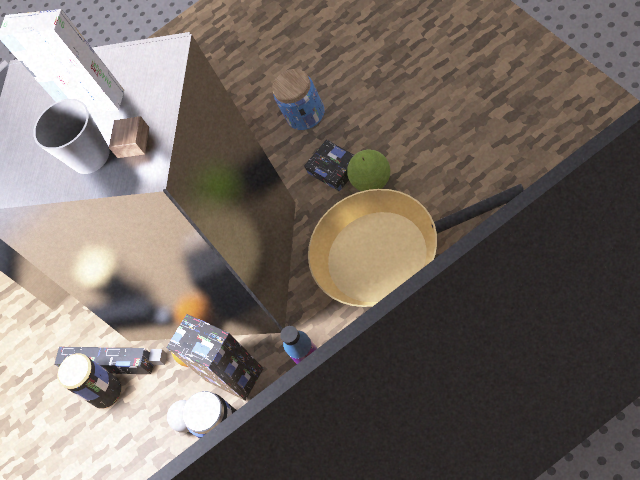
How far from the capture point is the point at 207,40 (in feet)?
6.751

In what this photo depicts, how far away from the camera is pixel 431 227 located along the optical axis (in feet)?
5.307

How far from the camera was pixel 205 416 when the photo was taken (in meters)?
1.491

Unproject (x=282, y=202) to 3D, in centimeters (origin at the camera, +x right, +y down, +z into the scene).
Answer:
(-7.1, -7.1, 169.7)

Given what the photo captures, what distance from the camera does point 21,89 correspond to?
1401 mm

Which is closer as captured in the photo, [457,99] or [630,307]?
[630,307]

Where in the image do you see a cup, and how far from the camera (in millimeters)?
(67,127), 1274 millimeters

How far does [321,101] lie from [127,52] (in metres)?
0.557

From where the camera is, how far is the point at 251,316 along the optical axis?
158.9 centimetres

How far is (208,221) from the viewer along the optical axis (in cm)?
135.3

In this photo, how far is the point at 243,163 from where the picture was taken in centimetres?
151.5

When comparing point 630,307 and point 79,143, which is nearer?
point 79,143

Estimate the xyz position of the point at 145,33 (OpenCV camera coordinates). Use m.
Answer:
(-0.608, -0.719, 3.138)

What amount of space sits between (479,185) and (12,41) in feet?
2.838

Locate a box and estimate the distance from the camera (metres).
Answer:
(112, 358), 1.672 metres

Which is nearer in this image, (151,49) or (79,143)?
(79,143)

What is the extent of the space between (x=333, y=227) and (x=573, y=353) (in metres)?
0.492

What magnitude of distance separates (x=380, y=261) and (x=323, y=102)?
0.406m

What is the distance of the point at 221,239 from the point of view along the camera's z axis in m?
1.396
